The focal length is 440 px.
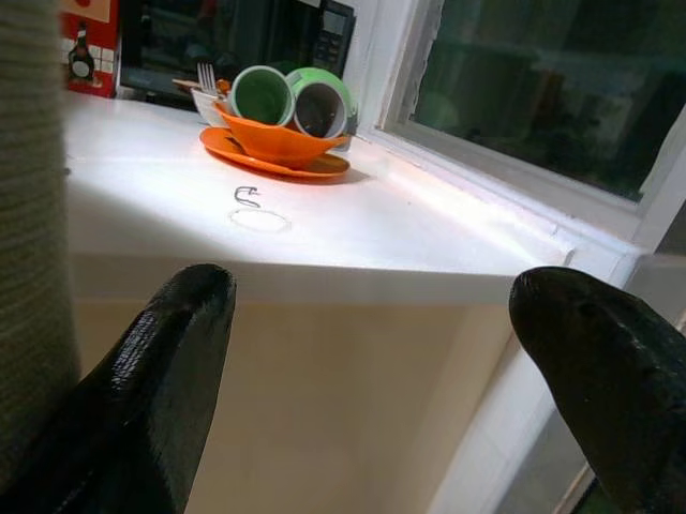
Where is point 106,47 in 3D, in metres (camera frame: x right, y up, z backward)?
(-0.433, 0.376, -0.786)

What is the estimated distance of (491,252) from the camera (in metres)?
0.47

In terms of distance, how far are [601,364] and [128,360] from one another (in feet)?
0.24

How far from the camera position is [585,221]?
18.72 inches

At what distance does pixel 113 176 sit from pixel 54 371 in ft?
1.34

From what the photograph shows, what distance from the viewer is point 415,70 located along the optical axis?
80.7 cm

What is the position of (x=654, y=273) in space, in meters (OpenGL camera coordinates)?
(0.309, -0.020, -0.427)

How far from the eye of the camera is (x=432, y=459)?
1.829 ft

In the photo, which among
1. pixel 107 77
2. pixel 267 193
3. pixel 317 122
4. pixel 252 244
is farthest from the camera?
pixel 107 77

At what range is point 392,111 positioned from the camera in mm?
829

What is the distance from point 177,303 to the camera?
0.07m

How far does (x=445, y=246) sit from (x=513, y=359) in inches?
6.40

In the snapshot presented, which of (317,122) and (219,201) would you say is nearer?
(219,201)

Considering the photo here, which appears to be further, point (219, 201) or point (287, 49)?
point (287, 49)

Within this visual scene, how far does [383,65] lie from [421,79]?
80 millimetres

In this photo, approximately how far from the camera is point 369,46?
0.86 meters

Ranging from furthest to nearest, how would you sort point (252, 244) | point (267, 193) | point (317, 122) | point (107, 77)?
point (107, 77) → point (317, 122) → point (267, 193) → point (252, 244)

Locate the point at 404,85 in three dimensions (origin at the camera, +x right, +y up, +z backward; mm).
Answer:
(116, 317, -814)

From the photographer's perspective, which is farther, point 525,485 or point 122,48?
point 122,48

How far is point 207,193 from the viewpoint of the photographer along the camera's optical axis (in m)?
0.43

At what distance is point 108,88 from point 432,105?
2.015 ft

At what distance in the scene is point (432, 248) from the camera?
43.6 centimetres

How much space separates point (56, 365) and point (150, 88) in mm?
926
